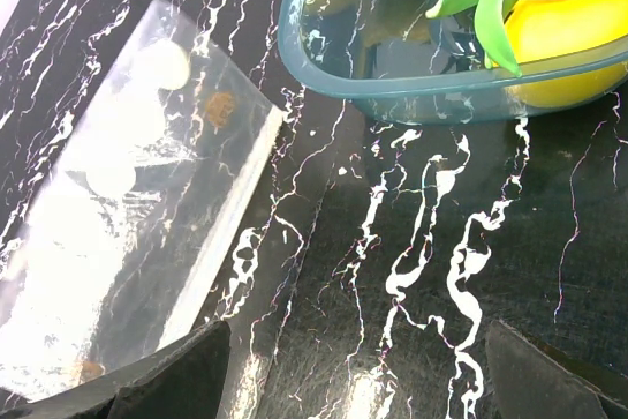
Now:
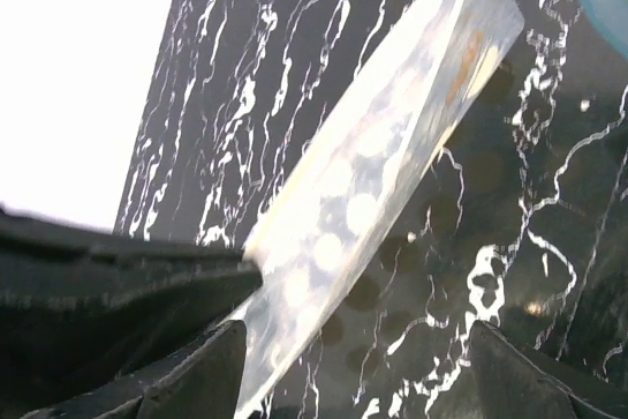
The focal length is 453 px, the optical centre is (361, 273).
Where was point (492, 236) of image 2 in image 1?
[252, 222]
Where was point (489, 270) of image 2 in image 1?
[248, 245]
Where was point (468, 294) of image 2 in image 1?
[232, 265]
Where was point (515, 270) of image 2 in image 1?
[265, 243]
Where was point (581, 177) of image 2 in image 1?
[308, 177]
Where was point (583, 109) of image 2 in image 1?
[312, 135]
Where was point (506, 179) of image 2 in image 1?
[263, 182]
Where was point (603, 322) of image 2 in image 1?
[318, 269]
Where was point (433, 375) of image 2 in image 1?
hidden
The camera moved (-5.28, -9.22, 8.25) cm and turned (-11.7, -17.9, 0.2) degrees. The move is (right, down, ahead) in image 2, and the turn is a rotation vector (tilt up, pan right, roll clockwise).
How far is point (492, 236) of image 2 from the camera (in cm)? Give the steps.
In image 1: (252, 222)
Lens distortion: small
Without the rotation = (252, 222) rotated by (11.7, 17.9, -0.2) degrees = (394, 127)
Parallax in y = 127 - 236 = -109 px
Pixels from centre = 127 - 273 = -146 px
Depth = (focal length · move down - pixels from centre · move ahead) / parallax = (453 · (-9.22) - (-146) · 8.25) / (-109) = (-4176.66 - (-1204.5)) / (-109) = -2972.16 / (-109) = 27.3 cm
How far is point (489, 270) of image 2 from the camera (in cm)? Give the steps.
In image 1: (248, 245)
Lens distortion: small
Without the rotation = (248, 245) rotated by (11.7, 17.9, -0.2) degrees = (391, 151)
Parallax in y = 151 - 270 = -119 px
Pixels from centre = 151 - 273 = -122 px
Depth = (focal length · move down - pixels from centre · move ahead) / parallax = (453 · (-9.22) - (-122) · 8.25) / (-119) = (-4176.66 - (-1006.5)) / (-119) = -3170.16 / (-119) = 26.6 cm
